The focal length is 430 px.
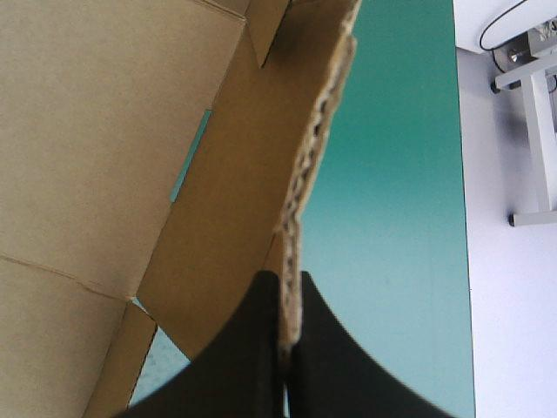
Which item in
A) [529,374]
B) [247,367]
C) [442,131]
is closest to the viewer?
[247,367]

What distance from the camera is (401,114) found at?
1.405 feet

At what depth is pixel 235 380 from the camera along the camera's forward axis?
6.9cm

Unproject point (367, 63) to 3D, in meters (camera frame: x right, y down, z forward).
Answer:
(0.088, -0.122, 0.419)

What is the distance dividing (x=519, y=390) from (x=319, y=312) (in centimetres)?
139.3

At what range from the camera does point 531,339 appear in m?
1.25

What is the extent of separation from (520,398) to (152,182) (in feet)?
4.39

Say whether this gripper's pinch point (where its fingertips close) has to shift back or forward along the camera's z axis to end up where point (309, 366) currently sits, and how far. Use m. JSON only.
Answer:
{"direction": "back", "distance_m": 0.048}

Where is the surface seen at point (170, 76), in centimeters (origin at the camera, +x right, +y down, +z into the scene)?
(-6.4, -6.8, 25.9)

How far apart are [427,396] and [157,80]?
36.1cm

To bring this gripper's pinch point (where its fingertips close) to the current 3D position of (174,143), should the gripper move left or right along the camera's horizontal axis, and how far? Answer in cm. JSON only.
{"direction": "left", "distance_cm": 6.3}

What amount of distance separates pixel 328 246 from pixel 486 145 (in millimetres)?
1090

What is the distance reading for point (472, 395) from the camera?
0.42 metres

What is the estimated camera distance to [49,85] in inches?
9.81

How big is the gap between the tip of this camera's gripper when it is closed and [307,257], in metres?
0.24

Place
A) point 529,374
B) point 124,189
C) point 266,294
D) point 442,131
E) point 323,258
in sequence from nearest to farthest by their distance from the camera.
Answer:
1. point 266,294
2. point 124,189
3. point 323,258
4. point 442,131
5. point 529,374

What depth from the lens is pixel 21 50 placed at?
24.7 centimetres

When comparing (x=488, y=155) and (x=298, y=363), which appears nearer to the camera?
(x=298, y=363)

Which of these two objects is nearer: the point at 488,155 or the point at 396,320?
the point at 396,320

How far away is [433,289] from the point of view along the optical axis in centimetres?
41.9

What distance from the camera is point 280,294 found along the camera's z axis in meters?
0.10

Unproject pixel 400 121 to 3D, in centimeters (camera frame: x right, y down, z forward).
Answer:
(12.2, -6.7, 42.7)

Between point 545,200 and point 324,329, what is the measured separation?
1.29 metres

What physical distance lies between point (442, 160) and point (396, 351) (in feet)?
0.63

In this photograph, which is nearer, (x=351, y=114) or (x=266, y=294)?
(x=266, y=294)

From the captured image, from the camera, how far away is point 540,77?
1230 millimetres

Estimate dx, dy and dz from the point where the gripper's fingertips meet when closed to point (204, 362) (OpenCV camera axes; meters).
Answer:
(-0.014, -0.002, -0.048)
